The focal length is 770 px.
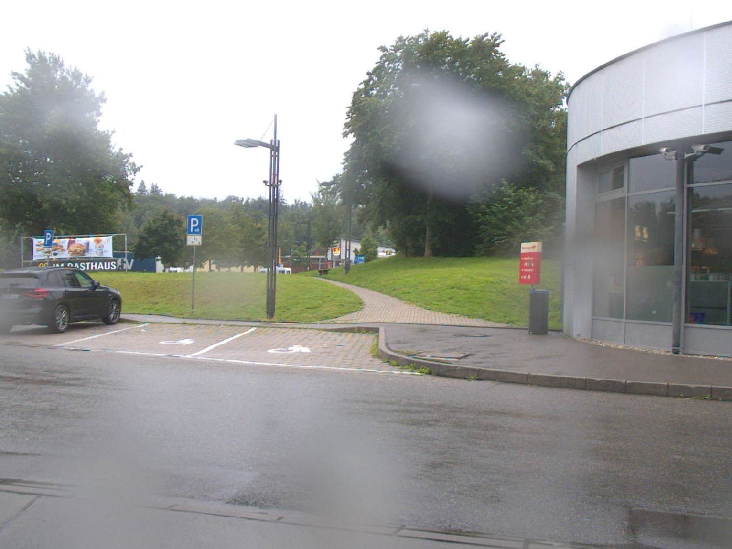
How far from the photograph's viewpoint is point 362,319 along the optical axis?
21.9 metres

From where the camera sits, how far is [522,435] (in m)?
7.46

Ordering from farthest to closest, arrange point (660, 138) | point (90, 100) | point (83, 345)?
point (90, 100), point (83, 345), point (660, 138)

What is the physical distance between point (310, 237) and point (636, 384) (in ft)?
216

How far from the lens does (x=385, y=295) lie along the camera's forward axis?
100ft

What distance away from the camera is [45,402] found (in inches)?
353

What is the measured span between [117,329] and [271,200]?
5730mm

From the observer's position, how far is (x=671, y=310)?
14.6 metres

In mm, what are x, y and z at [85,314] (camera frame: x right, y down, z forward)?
(-7766, 1043, 21073)

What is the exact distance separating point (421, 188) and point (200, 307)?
22543mm

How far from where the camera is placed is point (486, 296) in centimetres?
2789

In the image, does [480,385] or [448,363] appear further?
[448,363]

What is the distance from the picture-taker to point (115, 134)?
203 feet

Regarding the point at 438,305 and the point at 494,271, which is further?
the point at 494,271

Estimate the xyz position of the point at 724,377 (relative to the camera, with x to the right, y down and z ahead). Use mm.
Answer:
(4681, 1286, 10287)

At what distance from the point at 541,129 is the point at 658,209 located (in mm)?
24375

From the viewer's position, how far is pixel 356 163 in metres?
44.1

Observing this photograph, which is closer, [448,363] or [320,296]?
[448,363]

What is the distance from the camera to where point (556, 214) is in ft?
136

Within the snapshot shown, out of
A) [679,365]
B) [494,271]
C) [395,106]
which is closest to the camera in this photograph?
[679,365]

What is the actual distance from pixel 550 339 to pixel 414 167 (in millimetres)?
30364

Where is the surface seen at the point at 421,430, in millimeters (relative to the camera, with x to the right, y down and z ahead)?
(533, 1441, 7523)

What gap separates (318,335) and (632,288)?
7289mm
